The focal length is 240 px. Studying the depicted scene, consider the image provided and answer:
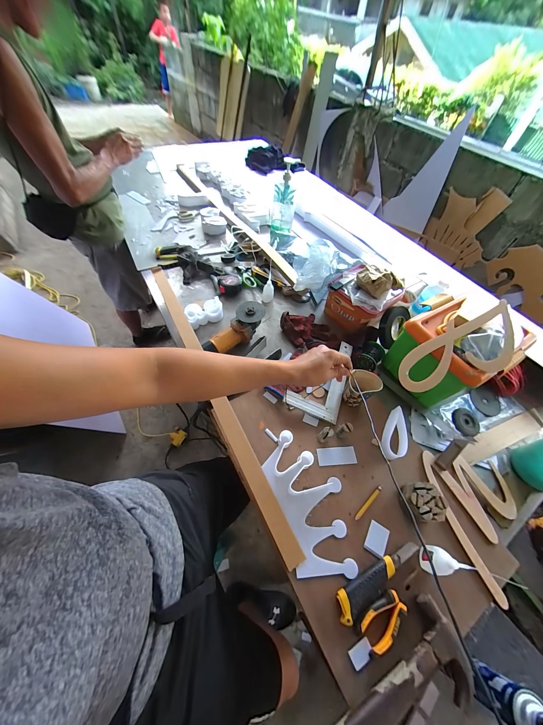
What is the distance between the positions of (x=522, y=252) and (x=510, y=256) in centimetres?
5.3

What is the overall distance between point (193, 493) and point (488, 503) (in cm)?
66.6

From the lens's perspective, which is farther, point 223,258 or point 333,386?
point 223,258

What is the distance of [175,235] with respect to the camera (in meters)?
1.028

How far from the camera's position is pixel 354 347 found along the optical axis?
2.366 feet

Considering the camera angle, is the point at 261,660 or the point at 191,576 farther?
the point at 261,660

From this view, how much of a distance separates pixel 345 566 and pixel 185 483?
356 mm

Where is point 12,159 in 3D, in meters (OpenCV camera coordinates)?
(-0.745, -0.582, 0.686)

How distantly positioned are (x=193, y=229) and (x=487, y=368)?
1130 mm

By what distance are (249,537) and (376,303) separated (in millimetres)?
1105

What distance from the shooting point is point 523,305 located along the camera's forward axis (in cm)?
142.2

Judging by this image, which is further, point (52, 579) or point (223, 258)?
point (223, 258)

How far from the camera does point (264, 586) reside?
994 mm

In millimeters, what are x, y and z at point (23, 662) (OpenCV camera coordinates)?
(-202, 243, 194)

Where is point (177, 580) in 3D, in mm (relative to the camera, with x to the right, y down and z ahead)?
(-152, 350, 383)

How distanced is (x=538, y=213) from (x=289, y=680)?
2.110 meters

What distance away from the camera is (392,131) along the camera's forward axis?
1728 millimetres

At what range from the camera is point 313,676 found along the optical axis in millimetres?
867

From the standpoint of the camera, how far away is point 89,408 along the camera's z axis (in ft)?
0.875

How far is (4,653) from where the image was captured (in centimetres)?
18.0

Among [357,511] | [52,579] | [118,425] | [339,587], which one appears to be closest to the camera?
[52,579]

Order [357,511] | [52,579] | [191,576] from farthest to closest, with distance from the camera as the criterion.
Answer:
[357,511], [191,576], [52,579]

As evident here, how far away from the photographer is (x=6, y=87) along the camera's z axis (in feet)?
1.801
